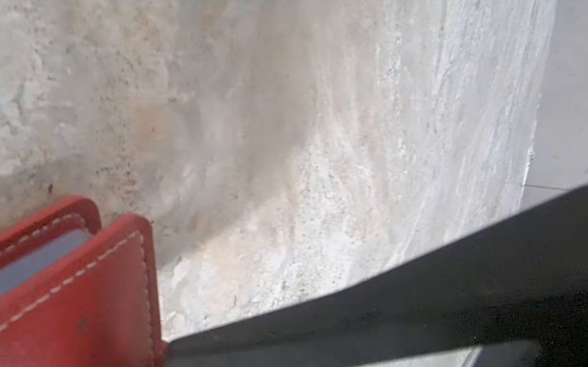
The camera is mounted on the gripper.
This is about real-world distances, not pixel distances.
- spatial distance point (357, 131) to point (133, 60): 124 mm.
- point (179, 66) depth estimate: 117 mm.
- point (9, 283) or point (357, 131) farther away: Point (357, 131).
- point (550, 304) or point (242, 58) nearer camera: Point (550, 304).
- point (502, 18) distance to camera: 372 mm.
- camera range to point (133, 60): 104 mm.
